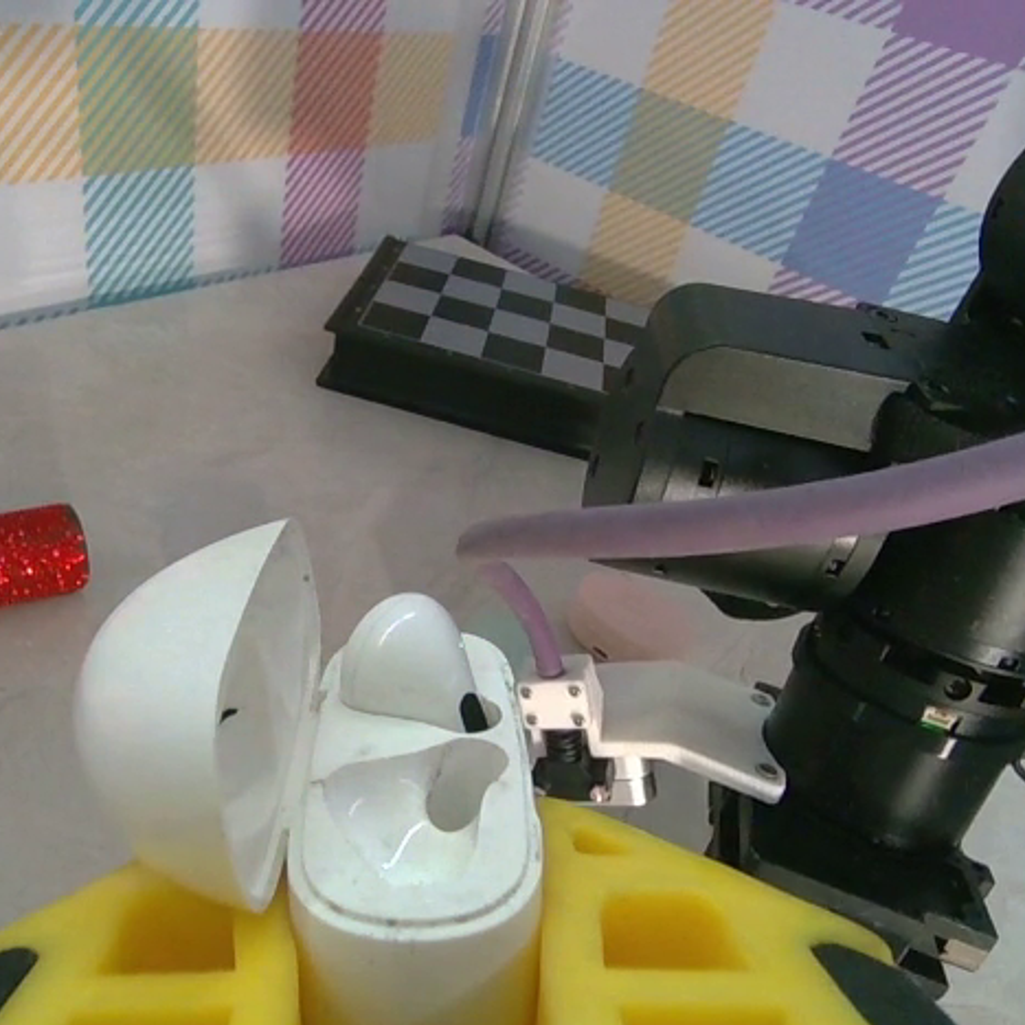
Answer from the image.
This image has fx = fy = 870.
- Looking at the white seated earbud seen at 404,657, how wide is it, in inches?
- Around 0.5 inches across.
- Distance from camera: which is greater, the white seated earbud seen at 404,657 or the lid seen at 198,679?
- The white seated earbud is the more distant one.
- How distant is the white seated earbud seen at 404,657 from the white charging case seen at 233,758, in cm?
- They're about 2.5 centimetres apart.
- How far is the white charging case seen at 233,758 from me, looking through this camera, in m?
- About 0.062 metres.
